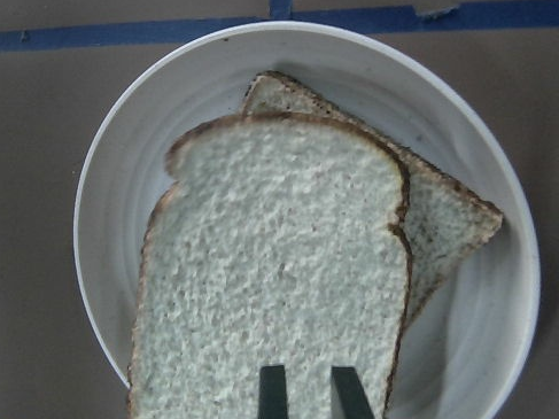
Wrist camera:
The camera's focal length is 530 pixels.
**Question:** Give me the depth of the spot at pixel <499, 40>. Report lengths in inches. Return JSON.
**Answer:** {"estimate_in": 7.7}

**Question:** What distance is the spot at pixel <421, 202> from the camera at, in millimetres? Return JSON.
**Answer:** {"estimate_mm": 195}

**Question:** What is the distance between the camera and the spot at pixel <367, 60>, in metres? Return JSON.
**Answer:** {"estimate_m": 0.191}

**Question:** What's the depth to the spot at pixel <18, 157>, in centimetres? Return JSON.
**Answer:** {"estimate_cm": 28.7}

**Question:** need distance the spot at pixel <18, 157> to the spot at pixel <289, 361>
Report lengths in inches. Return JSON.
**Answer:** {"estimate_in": 7.5}

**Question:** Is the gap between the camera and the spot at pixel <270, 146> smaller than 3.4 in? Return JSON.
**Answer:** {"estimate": false}

